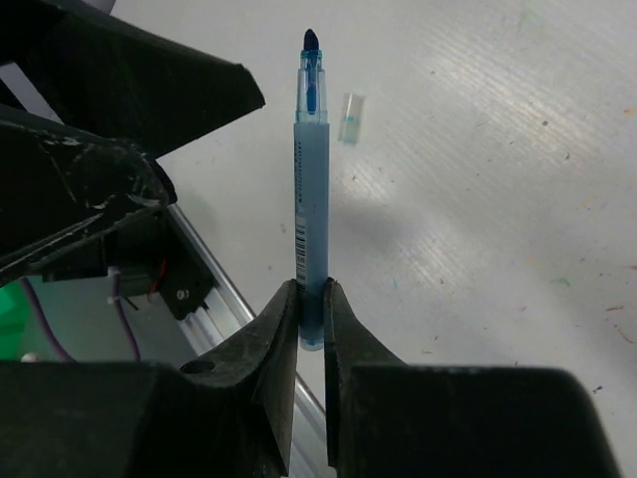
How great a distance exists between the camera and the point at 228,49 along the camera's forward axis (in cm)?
41.3

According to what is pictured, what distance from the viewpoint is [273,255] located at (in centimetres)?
38.6

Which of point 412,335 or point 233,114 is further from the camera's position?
point 412,335

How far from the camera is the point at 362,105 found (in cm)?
33.2

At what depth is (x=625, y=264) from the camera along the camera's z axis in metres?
0.238

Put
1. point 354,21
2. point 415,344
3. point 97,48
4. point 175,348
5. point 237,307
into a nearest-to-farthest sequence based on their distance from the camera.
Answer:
point 97,48 < point 415,344 < point 354,21 < point 237,307 < point 175,348

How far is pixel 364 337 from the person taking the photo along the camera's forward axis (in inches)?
3.69

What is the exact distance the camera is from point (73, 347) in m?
0.584

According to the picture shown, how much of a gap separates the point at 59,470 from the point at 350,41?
359mm

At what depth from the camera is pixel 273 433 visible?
61mm

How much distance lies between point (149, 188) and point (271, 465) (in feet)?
0.183

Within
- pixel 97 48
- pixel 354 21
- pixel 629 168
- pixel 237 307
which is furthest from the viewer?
pixel 237 307

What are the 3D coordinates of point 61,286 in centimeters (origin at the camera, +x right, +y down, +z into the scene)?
(-37.5, 6.9, 59.9)

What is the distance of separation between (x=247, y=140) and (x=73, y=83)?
26.5 cm

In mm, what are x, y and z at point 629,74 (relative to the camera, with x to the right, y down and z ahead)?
(184, -98, 235)

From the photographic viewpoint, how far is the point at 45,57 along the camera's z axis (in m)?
0.136

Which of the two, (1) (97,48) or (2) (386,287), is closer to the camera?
(1) (97,48)

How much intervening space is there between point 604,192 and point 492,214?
0.066 metres

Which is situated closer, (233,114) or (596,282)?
(233,114)

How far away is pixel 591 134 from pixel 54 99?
28.1 cm

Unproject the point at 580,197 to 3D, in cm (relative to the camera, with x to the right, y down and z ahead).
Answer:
(16.4, -2.6, 25.0)

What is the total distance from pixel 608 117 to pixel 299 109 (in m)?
0.219

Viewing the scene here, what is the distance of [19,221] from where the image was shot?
0.084m
